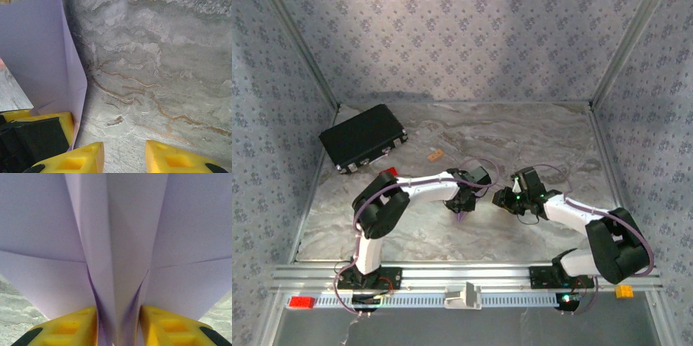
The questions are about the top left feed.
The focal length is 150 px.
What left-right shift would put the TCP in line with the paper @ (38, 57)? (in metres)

0.093 to the left

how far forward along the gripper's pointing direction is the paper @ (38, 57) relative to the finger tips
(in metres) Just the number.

0.093

